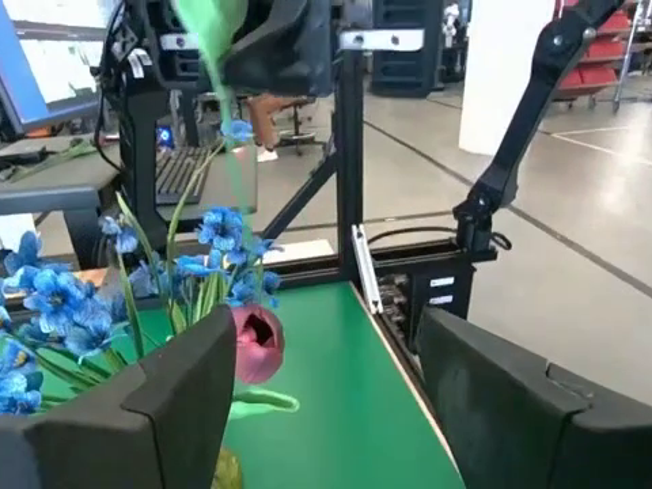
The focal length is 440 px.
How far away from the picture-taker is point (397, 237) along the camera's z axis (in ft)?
3.095

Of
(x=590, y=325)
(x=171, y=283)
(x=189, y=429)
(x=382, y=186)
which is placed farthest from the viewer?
(x=382, y=186)

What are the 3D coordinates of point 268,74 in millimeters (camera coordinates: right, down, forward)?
(-31, -90, 230)

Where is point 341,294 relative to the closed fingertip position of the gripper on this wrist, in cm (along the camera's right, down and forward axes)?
(2.4, 6.5, 65.1)

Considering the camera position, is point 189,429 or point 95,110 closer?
point 189,429

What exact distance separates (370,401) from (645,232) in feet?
10.890

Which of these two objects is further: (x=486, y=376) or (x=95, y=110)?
(x=95, y=110)

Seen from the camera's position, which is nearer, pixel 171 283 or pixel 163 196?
pixel 171 283

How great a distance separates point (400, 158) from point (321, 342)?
4.220 metres

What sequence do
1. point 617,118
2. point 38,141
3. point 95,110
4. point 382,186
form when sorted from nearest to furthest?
1. point 95,110
2. point 38,141
3. point 382,186
4. point 617,118

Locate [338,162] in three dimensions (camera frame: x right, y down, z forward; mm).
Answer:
(19, -130, 700)

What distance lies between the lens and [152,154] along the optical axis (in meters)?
0.590

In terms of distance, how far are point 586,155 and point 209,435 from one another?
5.466 meters

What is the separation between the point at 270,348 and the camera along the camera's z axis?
0.170m

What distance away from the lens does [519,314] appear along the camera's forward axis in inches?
90.90

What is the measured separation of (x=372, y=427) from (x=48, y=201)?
824mm

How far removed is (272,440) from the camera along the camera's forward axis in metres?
0.483

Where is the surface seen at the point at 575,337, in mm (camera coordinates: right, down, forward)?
(1157, 434, 2139)

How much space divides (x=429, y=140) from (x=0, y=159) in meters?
4.755

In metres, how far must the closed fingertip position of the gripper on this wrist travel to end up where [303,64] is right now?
0.185

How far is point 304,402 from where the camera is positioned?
0.535 m

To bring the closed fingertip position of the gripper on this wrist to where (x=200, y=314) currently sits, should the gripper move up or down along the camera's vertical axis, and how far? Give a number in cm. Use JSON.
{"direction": "down", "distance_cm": 3.1}

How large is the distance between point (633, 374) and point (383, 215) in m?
1.824

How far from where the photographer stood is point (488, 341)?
8.6 cm

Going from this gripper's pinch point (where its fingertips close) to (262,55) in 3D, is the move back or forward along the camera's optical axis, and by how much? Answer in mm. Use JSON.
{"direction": "forward", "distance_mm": 113}

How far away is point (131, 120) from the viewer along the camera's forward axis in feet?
1.755

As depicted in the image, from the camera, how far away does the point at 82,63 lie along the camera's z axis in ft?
3.584
